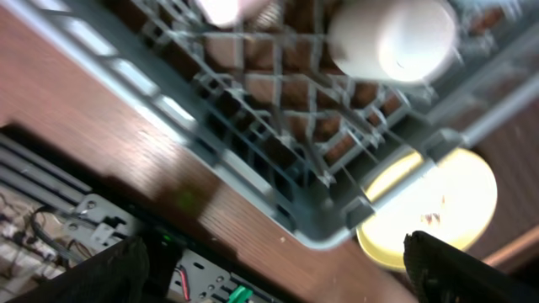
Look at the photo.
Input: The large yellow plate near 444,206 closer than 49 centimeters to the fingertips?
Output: Yes.
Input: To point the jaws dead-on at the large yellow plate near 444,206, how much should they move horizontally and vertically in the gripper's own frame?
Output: Right by 23.1 centimeters and down by 15.3 centimeters.
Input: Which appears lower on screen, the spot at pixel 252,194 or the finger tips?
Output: The finger tips.
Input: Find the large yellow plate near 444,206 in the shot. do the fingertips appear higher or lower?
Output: Lower.
